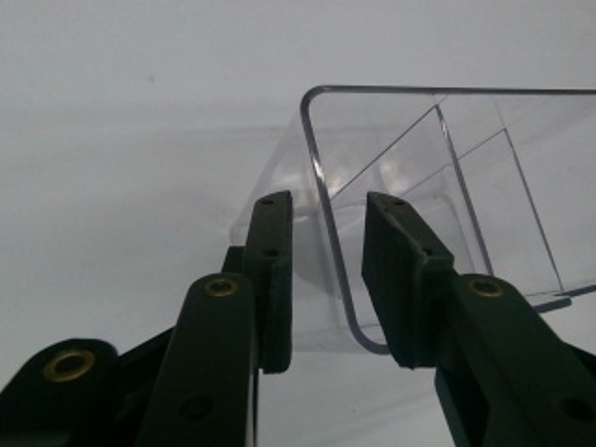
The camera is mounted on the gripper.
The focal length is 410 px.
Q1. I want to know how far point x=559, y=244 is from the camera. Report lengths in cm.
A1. Around 23.3 cm.

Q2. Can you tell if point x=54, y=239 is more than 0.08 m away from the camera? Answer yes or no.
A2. Yes.

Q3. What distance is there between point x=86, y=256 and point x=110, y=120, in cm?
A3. Around 6.2 cm.

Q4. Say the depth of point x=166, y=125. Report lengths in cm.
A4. Around 18.8 cm.

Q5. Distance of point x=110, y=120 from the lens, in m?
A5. Around 0.180 m.

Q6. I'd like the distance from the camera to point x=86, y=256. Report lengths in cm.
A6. Around 16.1 cm.

